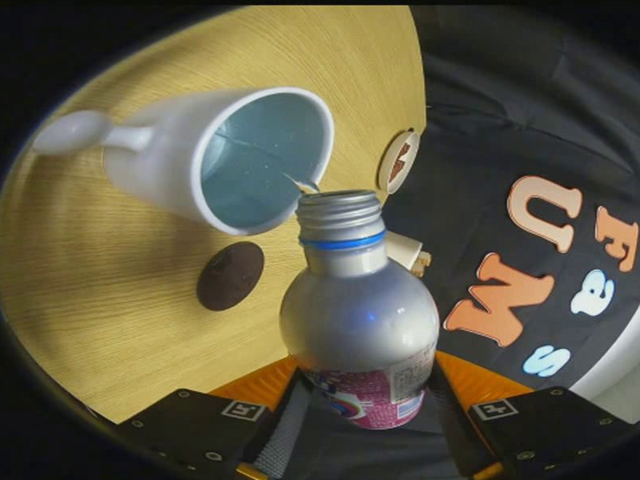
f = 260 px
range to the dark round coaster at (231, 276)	29.3 centimeters
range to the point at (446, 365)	10.2 centimeters
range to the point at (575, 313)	52.0 centimeters
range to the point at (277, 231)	35.5 centimeters
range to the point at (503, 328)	65.0 centimeters
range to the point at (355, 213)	8.1 centimeters
